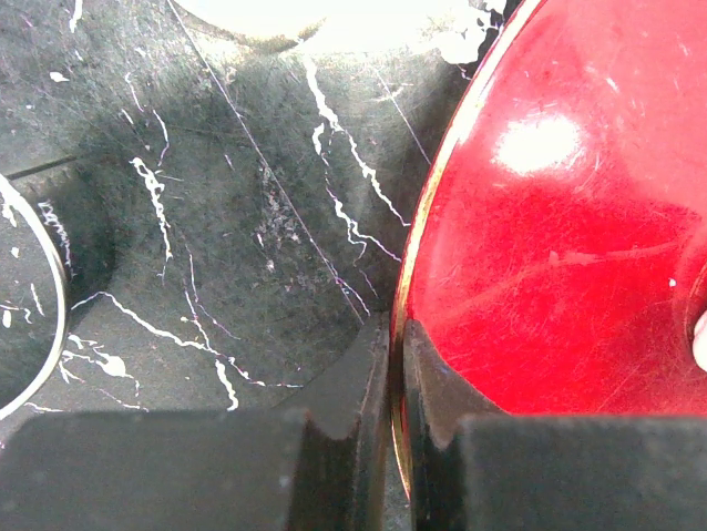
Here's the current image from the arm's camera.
Counting only the direction the gripper points, the red plate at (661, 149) is ahead of the jaw tips by 42 mm.
To grasp the red plate, the jaws have to slide right.
